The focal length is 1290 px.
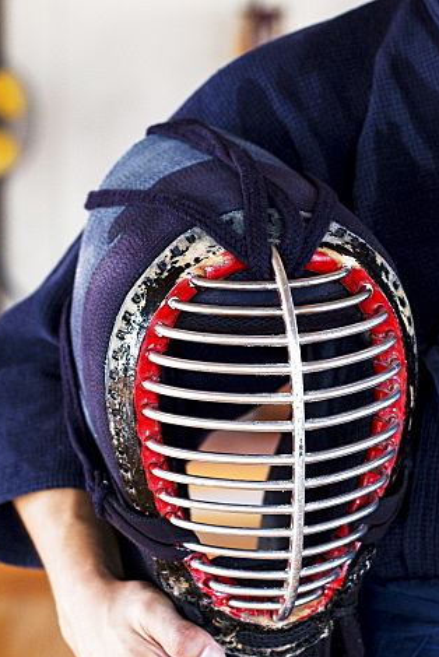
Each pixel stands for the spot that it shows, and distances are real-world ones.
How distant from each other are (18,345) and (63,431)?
0.09m

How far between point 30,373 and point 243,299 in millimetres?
376

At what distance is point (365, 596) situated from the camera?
1143 millimetres

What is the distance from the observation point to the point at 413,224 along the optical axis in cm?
112

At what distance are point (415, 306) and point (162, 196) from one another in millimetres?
332

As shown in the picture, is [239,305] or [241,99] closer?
[239,305]

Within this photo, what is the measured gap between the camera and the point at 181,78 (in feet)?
15.9

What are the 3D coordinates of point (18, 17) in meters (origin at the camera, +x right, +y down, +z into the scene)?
(-0.76, -1.18, 4.86)

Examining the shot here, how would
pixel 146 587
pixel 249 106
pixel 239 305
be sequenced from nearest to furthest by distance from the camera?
pixel 239 305, pixel 146 587, pixel 249 106

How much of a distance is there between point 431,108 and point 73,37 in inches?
153

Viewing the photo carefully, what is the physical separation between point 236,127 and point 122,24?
3.80m

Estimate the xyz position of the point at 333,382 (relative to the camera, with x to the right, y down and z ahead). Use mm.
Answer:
(78, 37, 886)

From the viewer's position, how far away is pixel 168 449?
0.85 m

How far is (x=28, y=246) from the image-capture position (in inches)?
195

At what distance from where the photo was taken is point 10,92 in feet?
15.5

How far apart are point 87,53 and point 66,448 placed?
12.8ft

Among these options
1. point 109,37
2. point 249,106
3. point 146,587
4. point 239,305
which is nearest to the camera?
point 239,305

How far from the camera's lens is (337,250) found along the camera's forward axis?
87 centimetres

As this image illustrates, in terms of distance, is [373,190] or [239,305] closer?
[239,305]

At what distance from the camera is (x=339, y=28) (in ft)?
3.96

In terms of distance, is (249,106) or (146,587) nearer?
(146,587)

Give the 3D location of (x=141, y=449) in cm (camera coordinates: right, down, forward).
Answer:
(-5, 8, 86)

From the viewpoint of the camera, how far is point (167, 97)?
16.0ft
